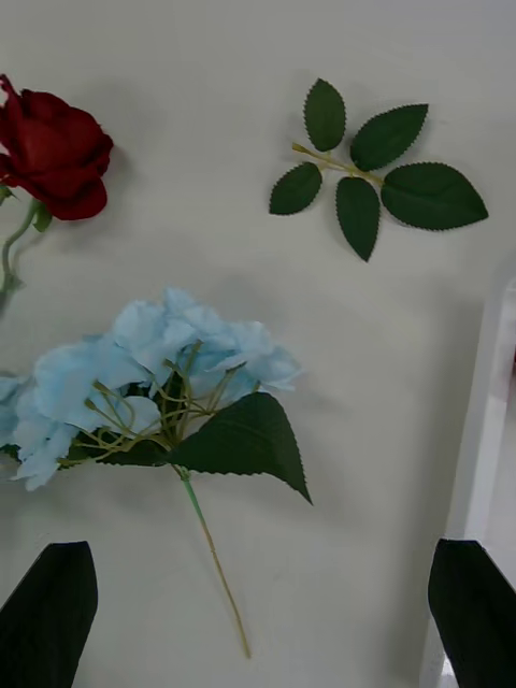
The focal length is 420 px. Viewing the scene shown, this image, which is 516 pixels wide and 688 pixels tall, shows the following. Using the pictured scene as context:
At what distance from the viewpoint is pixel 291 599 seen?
0.318 m

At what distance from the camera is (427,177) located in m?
0.285

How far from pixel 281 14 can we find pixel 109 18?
0.137 meters

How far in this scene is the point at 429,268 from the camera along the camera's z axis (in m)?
0.299

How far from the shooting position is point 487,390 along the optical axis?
259 millimetres

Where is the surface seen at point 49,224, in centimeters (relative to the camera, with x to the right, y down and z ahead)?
(-16.4, -9.9, 34.1)

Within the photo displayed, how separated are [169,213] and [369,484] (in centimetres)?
25.3

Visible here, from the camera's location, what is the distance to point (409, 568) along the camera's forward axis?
0.305 m

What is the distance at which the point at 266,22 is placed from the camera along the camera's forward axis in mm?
313

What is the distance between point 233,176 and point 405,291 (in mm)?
153

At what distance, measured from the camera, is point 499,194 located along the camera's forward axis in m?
0.291

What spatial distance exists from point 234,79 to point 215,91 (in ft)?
0.057

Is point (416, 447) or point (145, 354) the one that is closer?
point (145, 354)

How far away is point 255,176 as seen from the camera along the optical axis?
1.037 ft

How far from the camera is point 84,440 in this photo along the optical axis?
0.280 m

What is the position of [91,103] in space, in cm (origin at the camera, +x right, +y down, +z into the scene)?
(-12.8, -19.3, 33.4)

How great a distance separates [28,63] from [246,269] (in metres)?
0.250

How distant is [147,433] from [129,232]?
0.527 feet

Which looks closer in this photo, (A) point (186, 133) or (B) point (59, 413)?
(B) point (59, 413)

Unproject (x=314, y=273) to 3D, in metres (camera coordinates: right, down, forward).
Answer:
(0.045, -0.053, 0.311)
